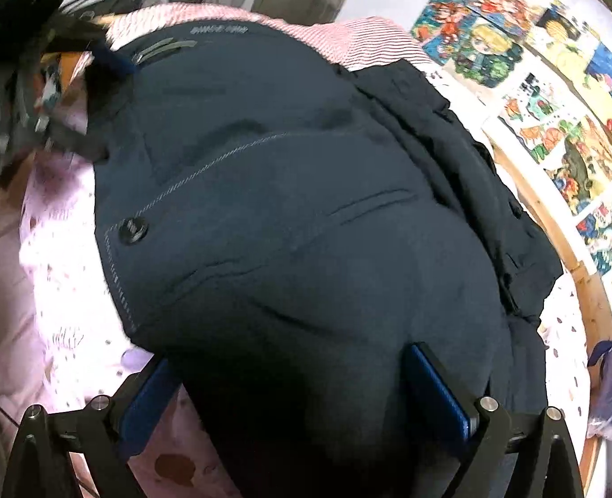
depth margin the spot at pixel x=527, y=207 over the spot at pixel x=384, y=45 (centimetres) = 37.6
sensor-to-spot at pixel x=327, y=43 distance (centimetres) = 44.7
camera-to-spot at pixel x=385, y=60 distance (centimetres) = 49.3
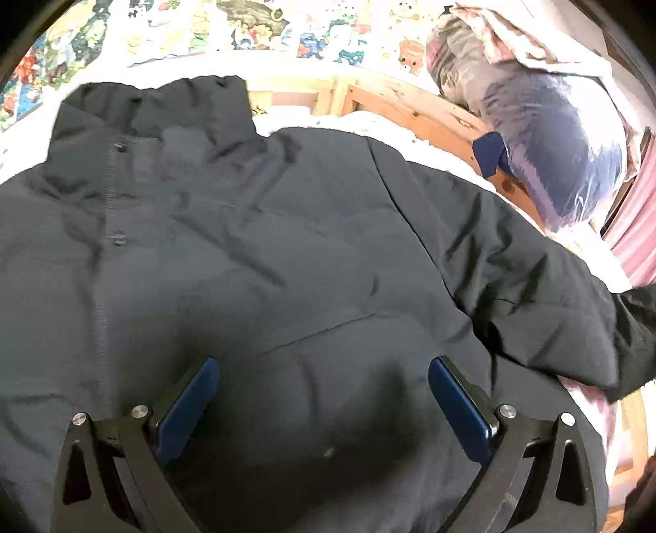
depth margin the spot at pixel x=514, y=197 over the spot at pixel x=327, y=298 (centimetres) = 19.7
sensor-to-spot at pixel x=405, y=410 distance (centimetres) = 11.7
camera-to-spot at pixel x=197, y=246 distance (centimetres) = 15.7
